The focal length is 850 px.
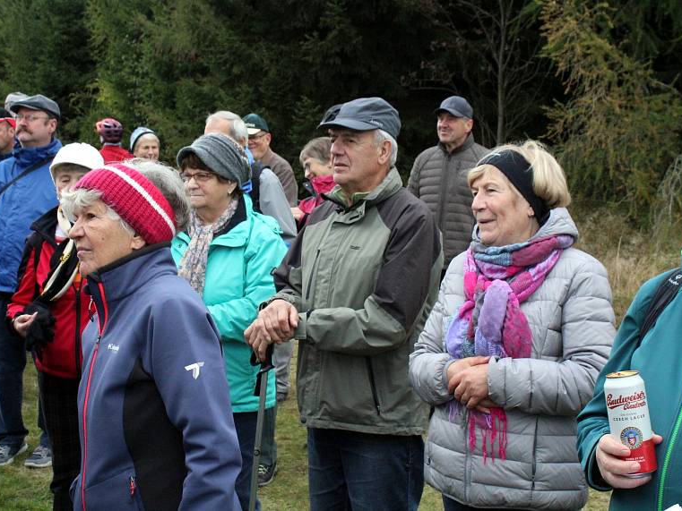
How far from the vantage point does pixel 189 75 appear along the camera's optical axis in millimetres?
19567

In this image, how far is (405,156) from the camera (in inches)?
579

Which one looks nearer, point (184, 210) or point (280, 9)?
point (184, 210)

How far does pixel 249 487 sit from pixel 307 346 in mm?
822

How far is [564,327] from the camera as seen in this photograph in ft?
9.75

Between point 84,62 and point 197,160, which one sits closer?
point 197,160

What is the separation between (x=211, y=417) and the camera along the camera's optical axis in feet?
7.98

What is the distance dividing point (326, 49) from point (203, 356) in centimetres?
1191

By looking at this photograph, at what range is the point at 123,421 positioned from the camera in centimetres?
245

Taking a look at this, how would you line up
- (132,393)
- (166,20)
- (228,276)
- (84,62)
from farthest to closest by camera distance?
(84,62)
(166,20)
(228,276)
(132,393)

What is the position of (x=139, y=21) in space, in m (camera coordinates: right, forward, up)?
(-4.75, 20.04, 5.51)

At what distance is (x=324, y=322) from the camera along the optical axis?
11.3ft

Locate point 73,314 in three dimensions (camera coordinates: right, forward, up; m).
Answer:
(-1.45, 4.59, -0.32)

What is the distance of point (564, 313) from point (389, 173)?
1128 mm

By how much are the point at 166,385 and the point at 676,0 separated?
9840 mm

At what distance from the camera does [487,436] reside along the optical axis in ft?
9.74

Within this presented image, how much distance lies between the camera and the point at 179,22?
1782cm

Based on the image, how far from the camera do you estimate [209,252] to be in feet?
13.1

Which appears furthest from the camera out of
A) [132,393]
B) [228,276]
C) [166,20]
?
[166,20]

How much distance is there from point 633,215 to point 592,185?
2.82ft

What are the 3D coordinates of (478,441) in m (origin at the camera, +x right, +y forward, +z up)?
(0.48, 2.98, -0.65)

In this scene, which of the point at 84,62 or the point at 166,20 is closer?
the point at 166,20

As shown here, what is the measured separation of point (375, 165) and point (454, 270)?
2.24 ft
